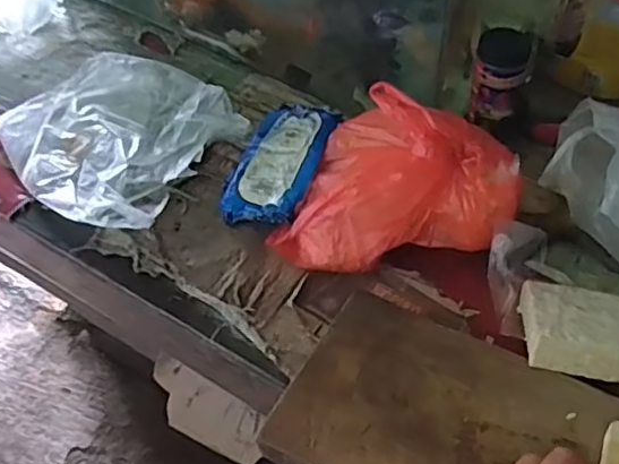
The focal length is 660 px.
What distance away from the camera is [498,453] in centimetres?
44.7

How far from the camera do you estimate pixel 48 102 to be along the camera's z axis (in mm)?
762

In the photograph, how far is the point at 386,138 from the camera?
0.58m

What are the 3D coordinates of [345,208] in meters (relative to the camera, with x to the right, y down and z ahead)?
(0.032, -0.020, 0.563)

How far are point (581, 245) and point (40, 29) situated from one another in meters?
0.69

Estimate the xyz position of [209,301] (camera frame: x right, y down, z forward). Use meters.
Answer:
(-0.083, 0.060, 0.585)

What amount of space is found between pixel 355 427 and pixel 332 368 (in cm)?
5.0

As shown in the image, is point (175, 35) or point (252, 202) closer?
point (252, 202)

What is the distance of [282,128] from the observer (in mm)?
669

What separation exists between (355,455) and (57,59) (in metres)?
0.62

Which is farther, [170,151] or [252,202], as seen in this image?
[170,151]

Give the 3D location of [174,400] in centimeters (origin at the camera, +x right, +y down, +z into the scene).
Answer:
(-19.7, 25.3, 102.8)

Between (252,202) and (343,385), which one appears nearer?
(343,385)

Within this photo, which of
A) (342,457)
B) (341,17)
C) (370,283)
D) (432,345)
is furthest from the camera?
(341,17)

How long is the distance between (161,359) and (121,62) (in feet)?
1.55

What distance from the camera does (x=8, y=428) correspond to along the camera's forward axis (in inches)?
50.09

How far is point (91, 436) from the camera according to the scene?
1.25 m

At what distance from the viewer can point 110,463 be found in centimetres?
121.0

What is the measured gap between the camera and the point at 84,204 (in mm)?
642

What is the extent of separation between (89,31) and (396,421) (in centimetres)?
65.7

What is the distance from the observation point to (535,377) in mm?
482

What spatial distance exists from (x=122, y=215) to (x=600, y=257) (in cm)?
44.1

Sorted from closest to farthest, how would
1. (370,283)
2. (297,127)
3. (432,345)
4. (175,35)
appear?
1. (432,345)
2. (370,283)
3. (297,127)
4. (175,35)
